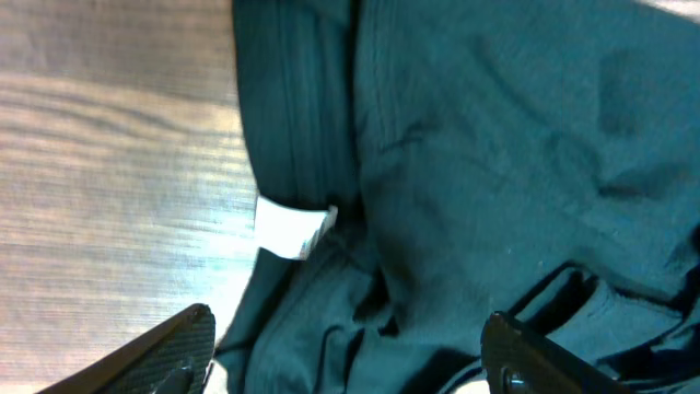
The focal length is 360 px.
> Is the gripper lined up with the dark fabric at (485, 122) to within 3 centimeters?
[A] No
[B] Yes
A
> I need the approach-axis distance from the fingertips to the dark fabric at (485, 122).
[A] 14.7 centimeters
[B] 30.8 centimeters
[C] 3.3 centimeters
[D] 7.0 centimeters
D
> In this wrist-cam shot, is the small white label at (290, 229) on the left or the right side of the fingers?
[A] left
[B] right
A
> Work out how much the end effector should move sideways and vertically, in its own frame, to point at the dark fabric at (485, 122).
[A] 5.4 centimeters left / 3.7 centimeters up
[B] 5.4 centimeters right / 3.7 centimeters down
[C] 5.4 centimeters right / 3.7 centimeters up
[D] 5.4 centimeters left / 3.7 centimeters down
C
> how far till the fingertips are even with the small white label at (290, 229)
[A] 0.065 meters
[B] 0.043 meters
A
